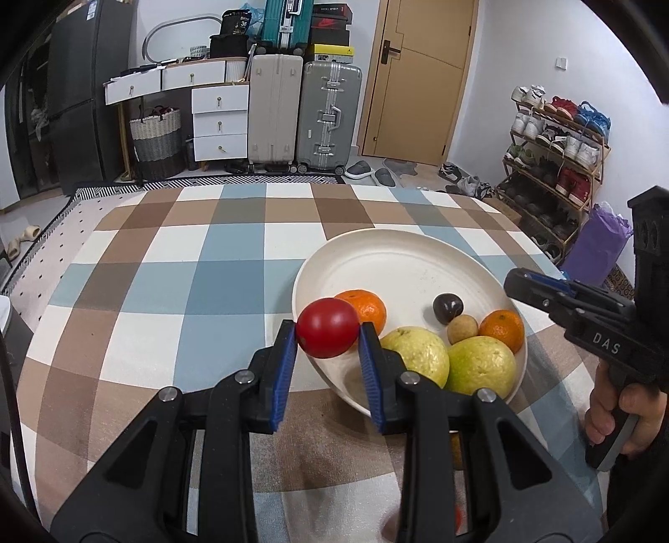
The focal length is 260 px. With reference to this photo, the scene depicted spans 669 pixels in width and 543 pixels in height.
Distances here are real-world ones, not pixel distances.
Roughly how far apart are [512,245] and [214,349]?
0.42m

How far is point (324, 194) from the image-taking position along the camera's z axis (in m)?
0.36

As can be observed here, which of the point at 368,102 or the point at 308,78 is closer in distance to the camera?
the point at 308,78

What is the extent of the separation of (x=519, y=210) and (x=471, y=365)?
5.248 ft

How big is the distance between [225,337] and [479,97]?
249.8cm

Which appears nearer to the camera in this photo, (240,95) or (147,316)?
(147,316)

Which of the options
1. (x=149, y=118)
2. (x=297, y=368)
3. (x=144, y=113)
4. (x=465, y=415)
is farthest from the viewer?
(x=144, y=113)

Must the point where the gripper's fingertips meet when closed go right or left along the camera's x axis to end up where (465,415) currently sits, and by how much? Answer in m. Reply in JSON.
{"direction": "right", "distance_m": 0.043}

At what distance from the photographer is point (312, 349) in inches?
4.48

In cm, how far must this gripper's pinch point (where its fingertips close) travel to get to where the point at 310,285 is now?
6.8

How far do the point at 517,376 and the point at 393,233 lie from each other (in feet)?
0.58

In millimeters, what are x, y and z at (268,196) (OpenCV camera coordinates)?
(-80, -89, 333)

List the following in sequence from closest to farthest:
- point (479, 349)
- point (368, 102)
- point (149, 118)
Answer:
point (479, 349)
point (149, 118)
point (368, 102)

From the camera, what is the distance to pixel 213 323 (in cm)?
17.6

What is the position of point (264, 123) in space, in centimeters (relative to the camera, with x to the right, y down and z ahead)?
(-36.6, -79.9, 129.7)

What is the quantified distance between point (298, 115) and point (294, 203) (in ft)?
4.16

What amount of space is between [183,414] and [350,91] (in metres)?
1.57

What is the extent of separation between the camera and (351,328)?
116 mm

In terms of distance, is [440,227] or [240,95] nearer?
[440,227]

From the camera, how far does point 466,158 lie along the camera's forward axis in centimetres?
194.7

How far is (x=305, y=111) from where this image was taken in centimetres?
129.1

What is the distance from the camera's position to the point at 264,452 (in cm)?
11.3

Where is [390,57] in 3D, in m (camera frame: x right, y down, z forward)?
(0.485, -1.585, 1.474)

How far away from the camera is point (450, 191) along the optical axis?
1645mm

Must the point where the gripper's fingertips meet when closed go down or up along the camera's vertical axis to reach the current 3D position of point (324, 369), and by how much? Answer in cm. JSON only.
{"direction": "down", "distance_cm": 2.7}

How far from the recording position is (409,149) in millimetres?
2052

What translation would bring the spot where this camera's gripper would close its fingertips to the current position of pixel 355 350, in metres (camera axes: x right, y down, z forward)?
(0.019, 0.026, 0.041)
